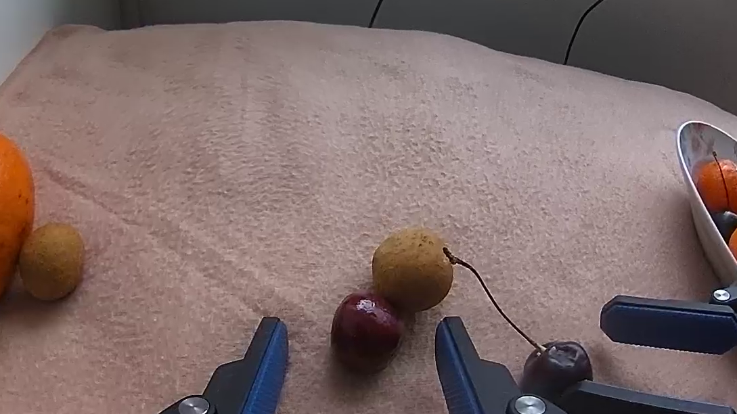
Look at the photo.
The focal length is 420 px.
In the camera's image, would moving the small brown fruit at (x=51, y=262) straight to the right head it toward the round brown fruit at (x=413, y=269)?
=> yes
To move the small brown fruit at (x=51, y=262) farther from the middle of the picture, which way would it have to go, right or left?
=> left
